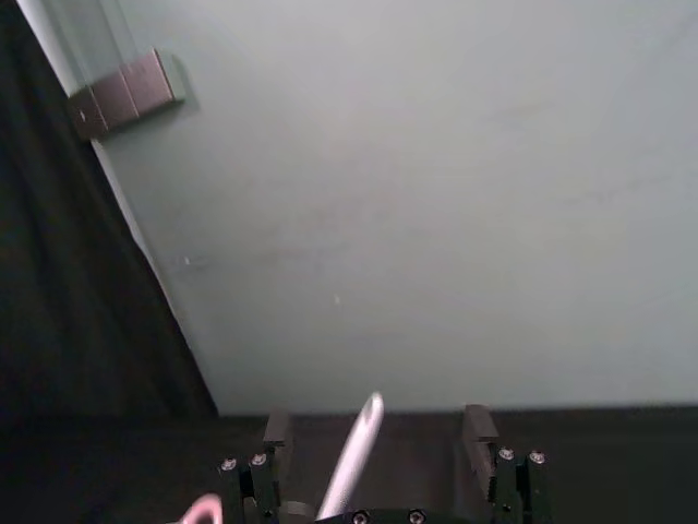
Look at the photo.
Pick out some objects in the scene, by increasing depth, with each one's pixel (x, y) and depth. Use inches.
white pen: [361, 439], 9.1 in
brown metal block: [145, 78], 29.9 in
brown metal block: [111, 93], 31.3 in
brown metal block: [84, 112], 32.9 in
black curtain: [87, 326], 35.4 in

